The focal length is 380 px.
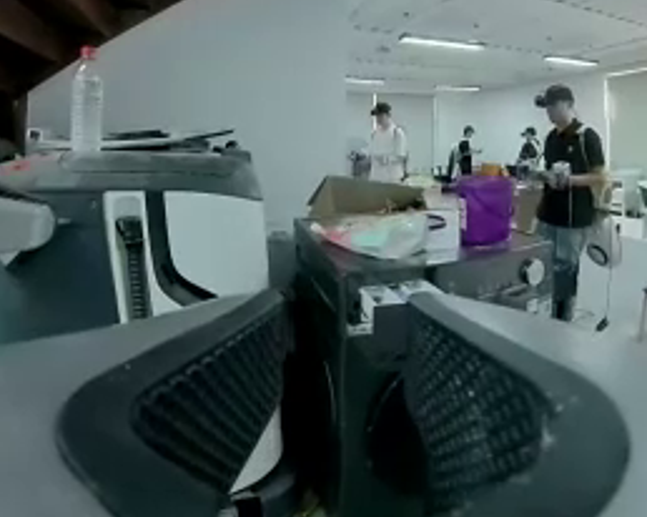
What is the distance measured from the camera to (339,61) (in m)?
1.999

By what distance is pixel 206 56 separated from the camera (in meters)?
1.732

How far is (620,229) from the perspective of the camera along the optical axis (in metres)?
2.743

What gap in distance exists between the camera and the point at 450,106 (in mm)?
4999

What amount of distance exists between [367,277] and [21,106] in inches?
76.54

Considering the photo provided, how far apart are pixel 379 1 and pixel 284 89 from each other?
2.162 meters

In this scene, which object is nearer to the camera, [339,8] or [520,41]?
[339,8]

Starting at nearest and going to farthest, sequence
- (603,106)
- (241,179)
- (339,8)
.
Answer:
(241,179)
(339,8)
(603,106)

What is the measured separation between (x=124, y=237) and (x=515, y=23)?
4673 mm

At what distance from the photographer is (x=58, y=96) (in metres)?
1.606

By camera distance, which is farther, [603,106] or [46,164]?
[603,106]

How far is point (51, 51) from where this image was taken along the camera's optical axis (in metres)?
1.403

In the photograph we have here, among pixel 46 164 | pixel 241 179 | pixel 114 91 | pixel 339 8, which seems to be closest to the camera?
pixel 46 164

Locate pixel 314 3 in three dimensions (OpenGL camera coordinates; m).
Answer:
(-0.070, 1.422, -1.823)

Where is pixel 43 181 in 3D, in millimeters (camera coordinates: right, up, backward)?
(-507, 101, -609)

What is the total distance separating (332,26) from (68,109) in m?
1.528

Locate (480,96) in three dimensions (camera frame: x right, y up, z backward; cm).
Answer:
(231.0, 223.1, -489.3)

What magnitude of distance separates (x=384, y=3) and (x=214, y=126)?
2622 millimetres

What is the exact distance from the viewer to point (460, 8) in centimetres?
319.7

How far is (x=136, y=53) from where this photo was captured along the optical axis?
1621 millimetres

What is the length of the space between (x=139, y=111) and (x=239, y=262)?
1341 mm

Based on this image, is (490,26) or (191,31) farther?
(490,26)

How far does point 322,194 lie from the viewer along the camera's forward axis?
1701 mm
